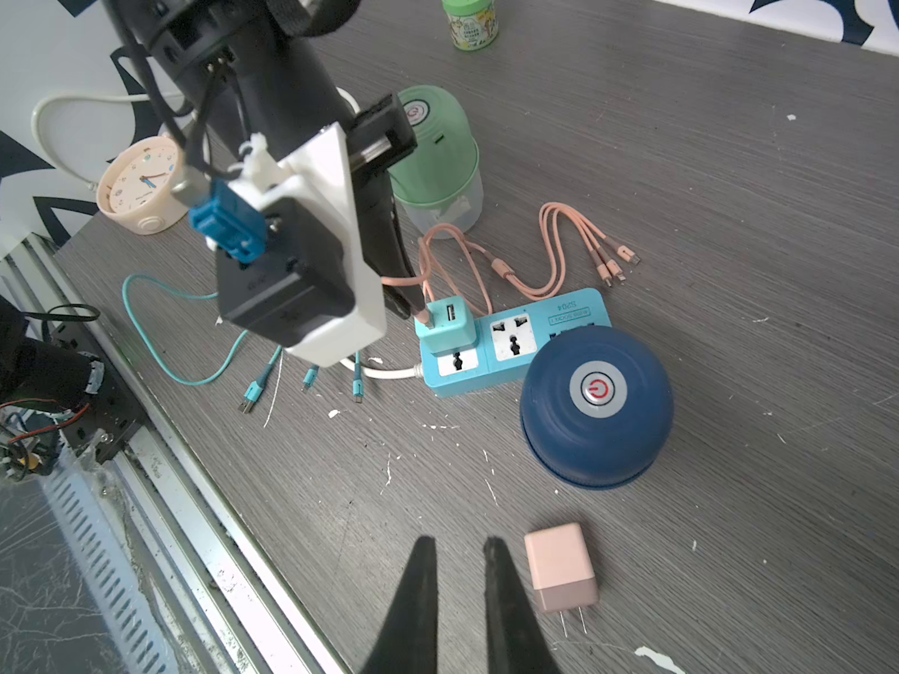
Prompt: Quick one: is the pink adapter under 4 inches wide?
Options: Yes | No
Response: Yes

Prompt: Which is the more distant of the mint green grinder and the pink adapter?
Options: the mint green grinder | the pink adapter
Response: the mint green grinder

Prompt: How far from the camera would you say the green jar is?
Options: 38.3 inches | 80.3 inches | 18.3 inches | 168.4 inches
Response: 18.3 inches

